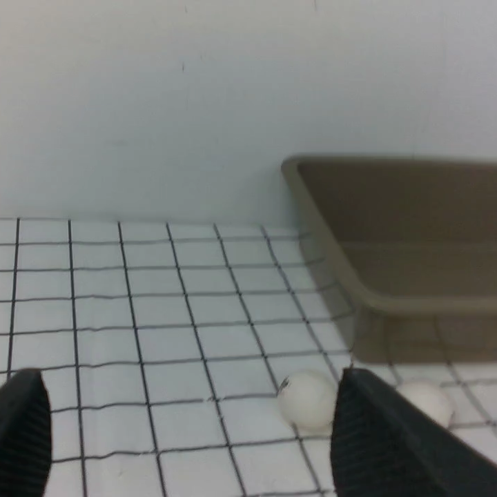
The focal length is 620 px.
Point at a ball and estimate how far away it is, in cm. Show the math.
Location: (305, 397)
Edge pixels: (306, 370), (306, 430)
Size in the image = 430 − 370 = 60 px
Physical size ≈ 4.2 cm
Depth = focal length × physical size / size in the image = 620 × 4.2 / 60 = 43.4 cm
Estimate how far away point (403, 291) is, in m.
0.601
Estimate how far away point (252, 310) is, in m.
0.563
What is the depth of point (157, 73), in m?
0.526
